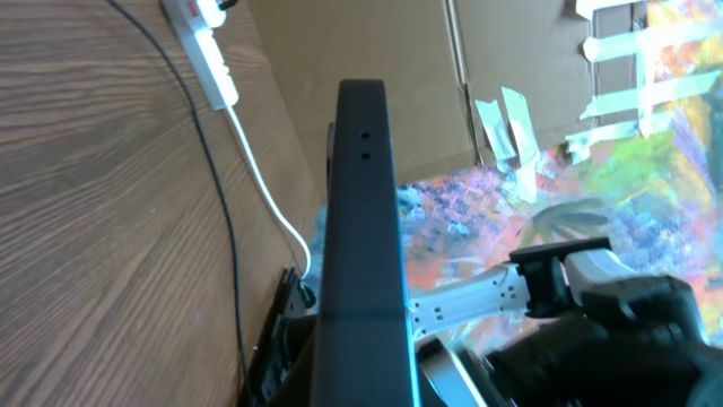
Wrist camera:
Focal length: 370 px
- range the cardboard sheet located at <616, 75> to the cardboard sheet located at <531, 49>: 236 millimeters.
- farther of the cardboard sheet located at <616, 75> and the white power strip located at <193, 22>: The cardboard sheet.
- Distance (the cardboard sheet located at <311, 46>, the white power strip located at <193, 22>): 441 millimeters.
